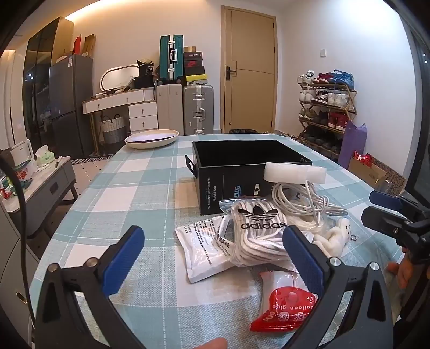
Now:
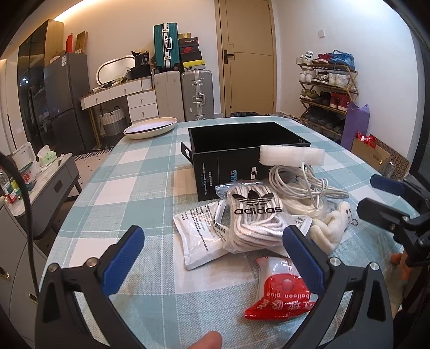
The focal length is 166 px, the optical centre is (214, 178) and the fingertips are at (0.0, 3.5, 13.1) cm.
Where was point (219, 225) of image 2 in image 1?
[223, 239]
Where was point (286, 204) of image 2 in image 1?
[288, 220]
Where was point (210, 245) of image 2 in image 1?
[213, 259]
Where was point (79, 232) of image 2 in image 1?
[76, 238]
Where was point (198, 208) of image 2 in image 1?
[201, 222]
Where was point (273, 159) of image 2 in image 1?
[278, 176]
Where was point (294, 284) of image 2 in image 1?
[299, 296]
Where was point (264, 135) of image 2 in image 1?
[266, 153]
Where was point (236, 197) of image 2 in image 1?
[242, 212]
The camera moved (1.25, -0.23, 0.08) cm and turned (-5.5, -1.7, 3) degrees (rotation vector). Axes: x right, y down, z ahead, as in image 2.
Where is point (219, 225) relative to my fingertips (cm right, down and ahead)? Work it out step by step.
Match in image 1: (223, 239)
Lens distortion: too large to triangulate
Estimated depth ≈ 17.0 cm
Right of the camera ≈ 0.6 cm
Down from the camera ≈ 5.0 cm
Offset = (right, down, depth) − fingertips = (0.6, 5.0, 17.0) − (0.0, 3.5, 13.1) = (0.6, 1.5, 3.9) cm
Between the fingers? no
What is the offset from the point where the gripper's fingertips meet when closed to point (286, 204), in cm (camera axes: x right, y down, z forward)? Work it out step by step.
Match in image 1: (288, 220)
Lens distortion: small
Corrected for the turn = (288, 220) rotated by (5.5, 1.7, -3) degrees = (294, 200)
Parallax in x = 294 − 286 = 8 px, too small to triangulate
Estimated depth ≈ 19.3 cm
Right of the camera ≈ 9.2 cm
Down from the camera ≈ 3.3 cm
Offset = (right, down, depth) − fingertips = (9.2, 3.3, 19.3) − (0.0, 3.5, 13.1) = (9.2, -0.2, 6.2) cm
Between the fingers? no
